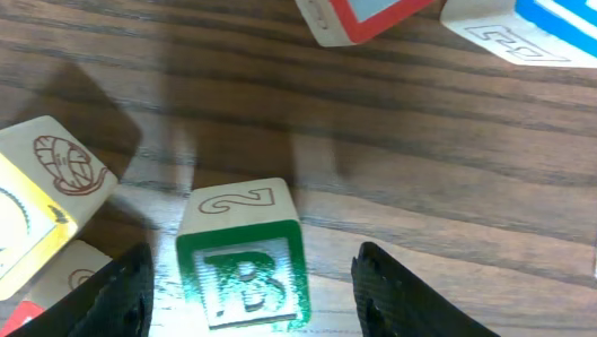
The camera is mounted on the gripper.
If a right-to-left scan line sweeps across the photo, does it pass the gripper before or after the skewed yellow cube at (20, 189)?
Before
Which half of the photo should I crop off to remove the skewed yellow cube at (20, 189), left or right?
Left
